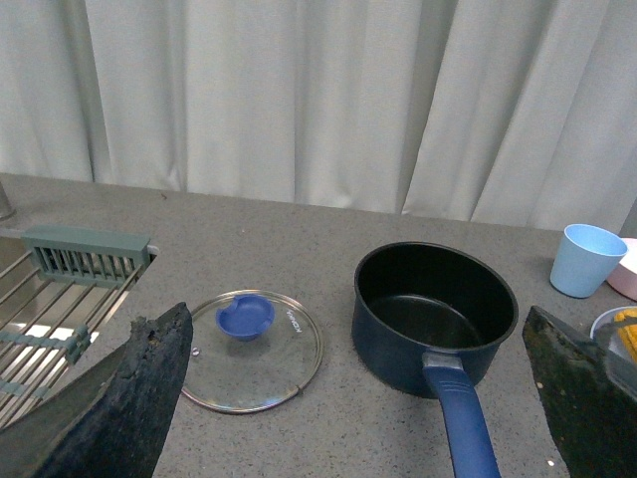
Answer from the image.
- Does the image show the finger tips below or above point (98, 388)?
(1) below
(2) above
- 2
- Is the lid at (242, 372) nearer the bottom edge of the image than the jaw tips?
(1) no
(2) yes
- 2
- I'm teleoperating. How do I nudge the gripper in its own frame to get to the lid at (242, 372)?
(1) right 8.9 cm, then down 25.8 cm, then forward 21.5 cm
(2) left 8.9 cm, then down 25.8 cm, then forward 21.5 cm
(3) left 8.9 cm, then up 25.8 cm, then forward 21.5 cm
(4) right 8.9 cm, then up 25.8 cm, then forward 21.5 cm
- 2
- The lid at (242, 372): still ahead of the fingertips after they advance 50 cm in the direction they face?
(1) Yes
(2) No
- 2
